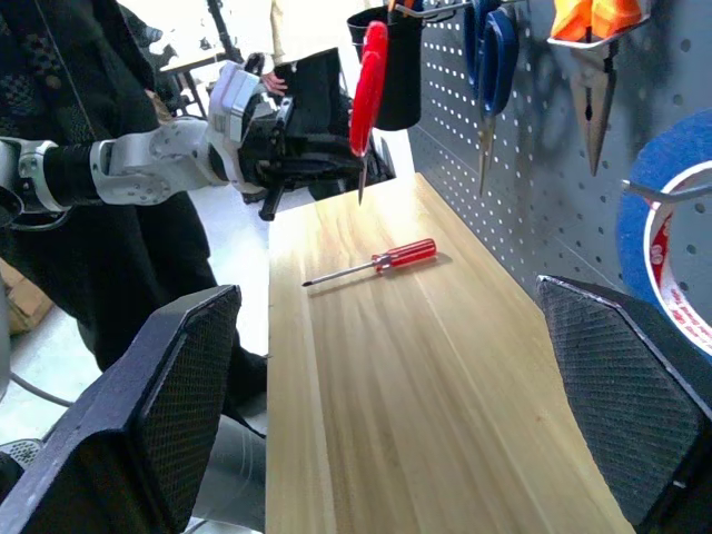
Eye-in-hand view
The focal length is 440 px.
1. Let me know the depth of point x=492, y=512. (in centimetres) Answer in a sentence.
Its depth is about 29 cm.
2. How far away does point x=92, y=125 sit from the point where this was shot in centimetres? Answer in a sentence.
It's 61 cm away.
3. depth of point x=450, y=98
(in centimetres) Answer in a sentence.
I'd estimate 51 cm.
